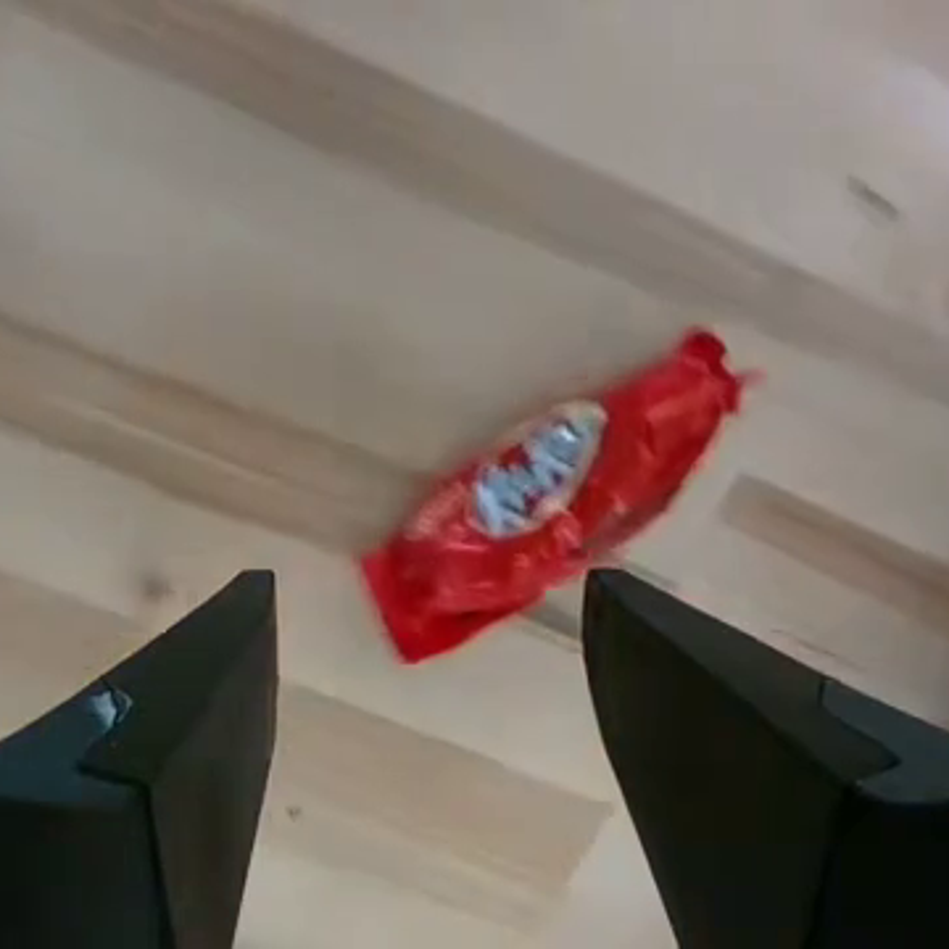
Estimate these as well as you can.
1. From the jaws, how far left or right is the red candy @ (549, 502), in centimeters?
Something like 2.5 centimeters right.
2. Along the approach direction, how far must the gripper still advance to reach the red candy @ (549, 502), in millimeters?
64 millimeters from the fingertips.
